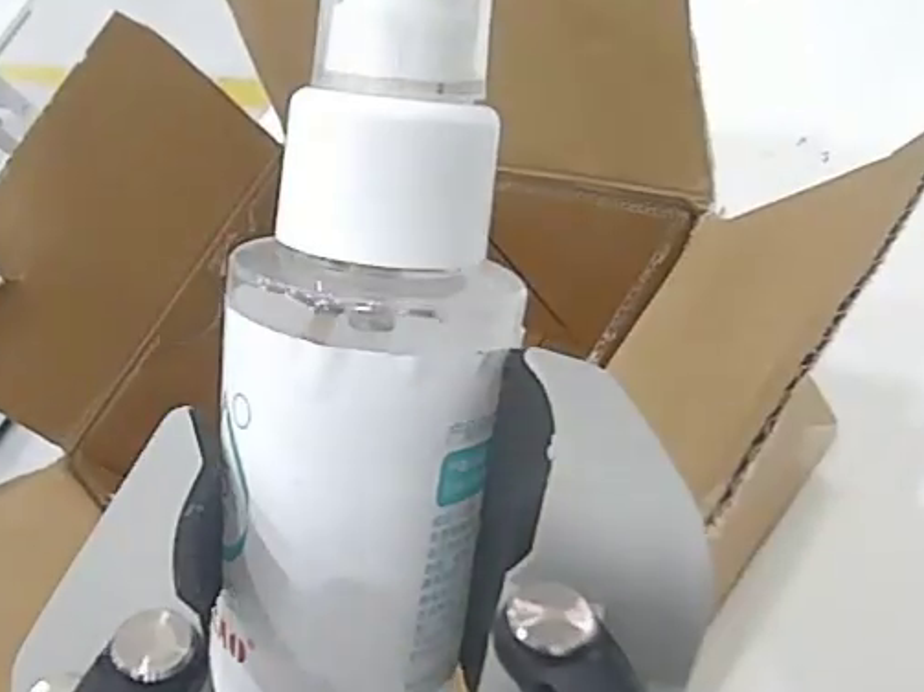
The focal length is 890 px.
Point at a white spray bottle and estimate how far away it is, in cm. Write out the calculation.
Location: (366, 320)
Opposite edges: (224, 329), (500, 368)
Apparent size = √((500 − 224)² + (368 − 329)²) = 279 px
True size ≈ 3.5 cm
Depth = focal length × true size / apparent size = 890 × 3.5 / 279 = 11.2 cm
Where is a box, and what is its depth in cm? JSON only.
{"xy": [112, 219], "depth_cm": 50.2}
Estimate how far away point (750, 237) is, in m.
0.251
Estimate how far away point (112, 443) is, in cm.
52.9
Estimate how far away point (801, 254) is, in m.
0.215
